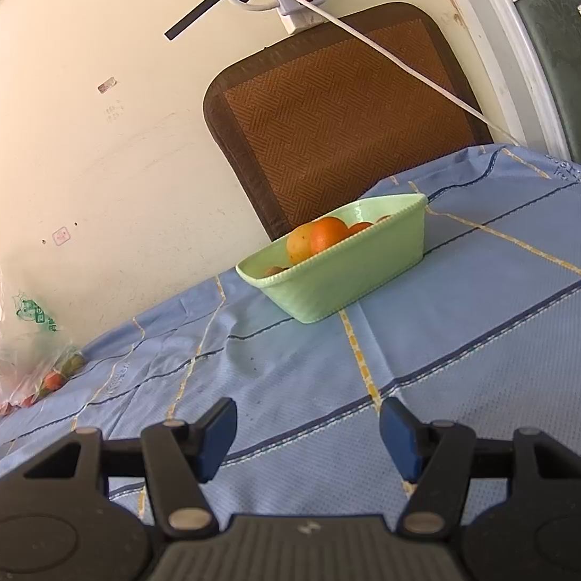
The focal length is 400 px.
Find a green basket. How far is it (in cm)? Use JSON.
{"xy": [357, 265], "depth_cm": 32.0}
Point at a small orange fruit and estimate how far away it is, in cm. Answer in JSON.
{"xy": [328, 231], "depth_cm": 39.2}
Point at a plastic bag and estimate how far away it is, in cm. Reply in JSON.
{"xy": [10, 356], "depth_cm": 52.9}
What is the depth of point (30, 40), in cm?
42.7
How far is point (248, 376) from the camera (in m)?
0.298
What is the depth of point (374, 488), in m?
0.163
